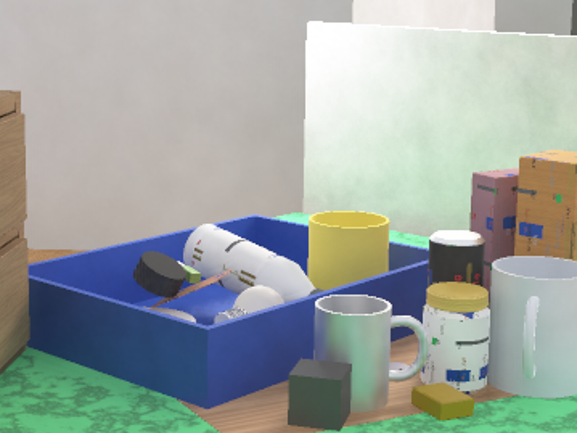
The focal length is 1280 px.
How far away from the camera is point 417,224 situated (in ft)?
6.237

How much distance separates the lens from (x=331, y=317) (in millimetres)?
1145

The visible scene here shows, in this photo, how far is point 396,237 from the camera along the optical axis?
1.850 meters

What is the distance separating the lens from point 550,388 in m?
1.206

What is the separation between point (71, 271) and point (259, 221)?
0.304m

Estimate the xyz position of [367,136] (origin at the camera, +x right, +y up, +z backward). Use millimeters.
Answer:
(118, 121, -1936)

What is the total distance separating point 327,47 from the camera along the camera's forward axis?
1.960 metres

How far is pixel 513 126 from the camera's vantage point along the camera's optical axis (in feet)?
5.815

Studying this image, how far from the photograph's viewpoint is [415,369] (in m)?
1.186

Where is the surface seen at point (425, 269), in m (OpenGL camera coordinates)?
(0.146, -0.057, -1.391)

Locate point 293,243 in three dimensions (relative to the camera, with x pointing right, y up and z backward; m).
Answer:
(0.006, -0.034, -1.579)

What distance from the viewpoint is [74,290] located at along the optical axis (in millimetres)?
1252

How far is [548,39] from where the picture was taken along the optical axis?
171.9cm
